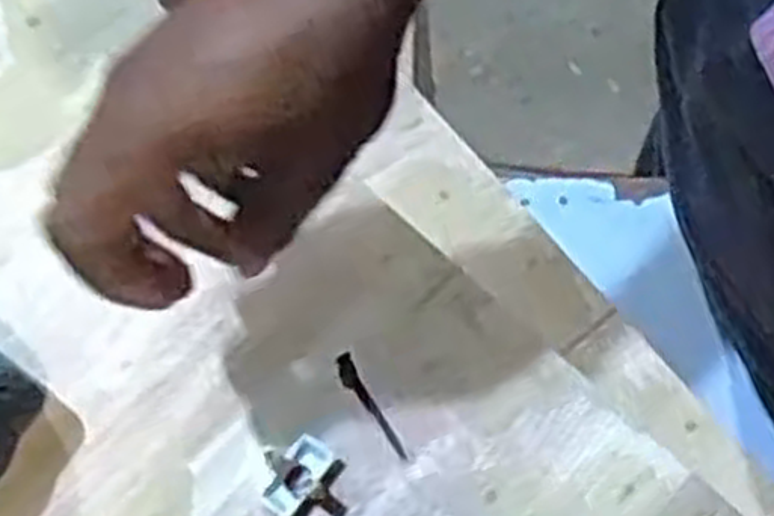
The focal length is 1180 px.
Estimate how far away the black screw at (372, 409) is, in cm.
46.3
